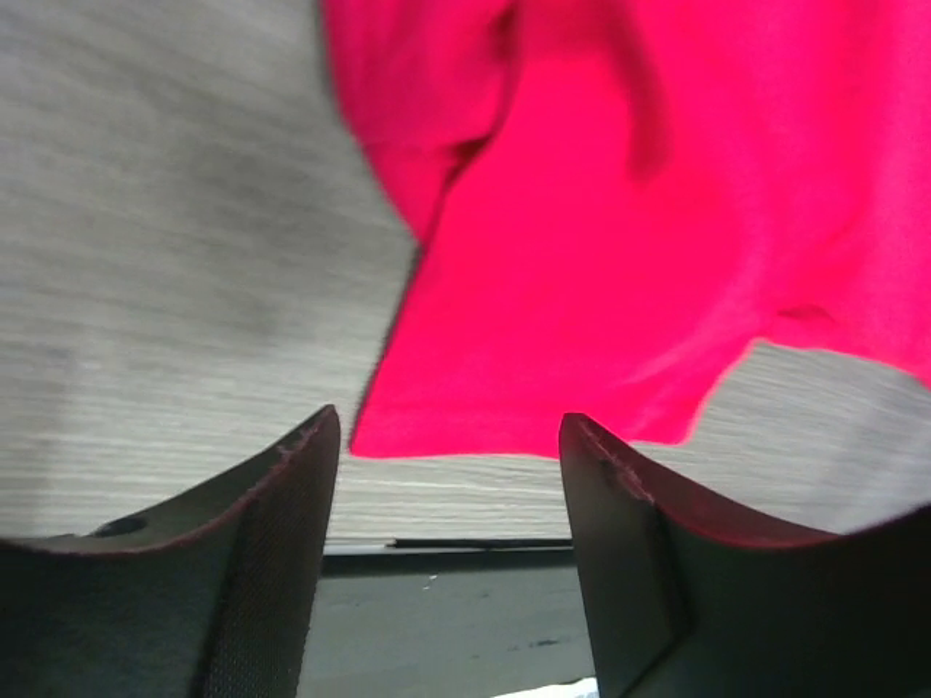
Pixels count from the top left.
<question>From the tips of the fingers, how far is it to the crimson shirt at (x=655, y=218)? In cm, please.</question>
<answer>About 9.2 cm.</answer>
